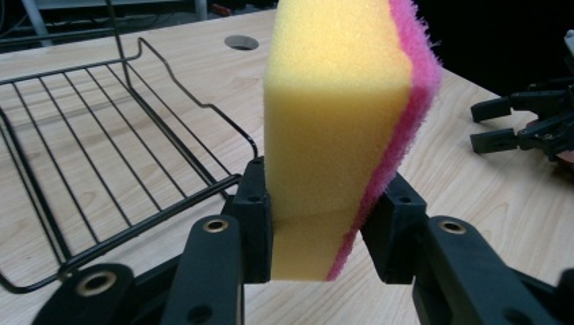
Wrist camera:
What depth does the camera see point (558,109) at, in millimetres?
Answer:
Somewhere near 305mm.
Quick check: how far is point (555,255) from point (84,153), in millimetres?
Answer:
The distance is about 402mm.
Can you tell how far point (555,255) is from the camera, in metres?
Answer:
Somewhere near 0.247m.
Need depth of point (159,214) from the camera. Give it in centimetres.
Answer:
Depth: 16.4cm.
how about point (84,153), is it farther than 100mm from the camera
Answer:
yes
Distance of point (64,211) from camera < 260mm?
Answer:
yes
